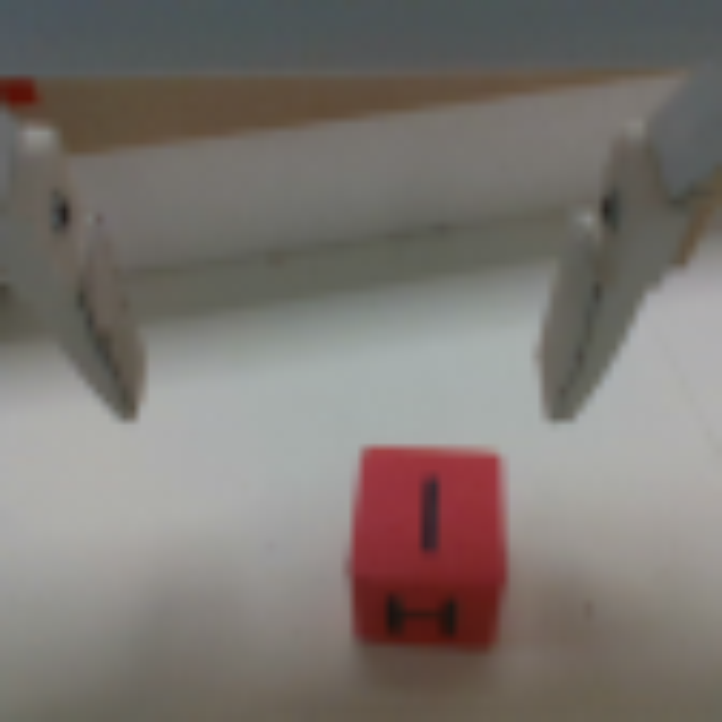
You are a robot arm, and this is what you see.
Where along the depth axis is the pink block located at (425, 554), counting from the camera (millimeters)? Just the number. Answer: 203
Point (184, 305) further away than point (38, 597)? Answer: Yes.
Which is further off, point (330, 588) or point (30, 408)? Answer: point (30, 408)
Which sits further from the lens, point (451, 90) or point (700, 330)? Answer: point (700, 330)
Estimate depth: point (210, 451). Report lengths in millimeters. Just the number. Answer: 264
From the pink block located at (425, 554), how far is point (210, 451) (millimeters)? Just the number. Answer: 87
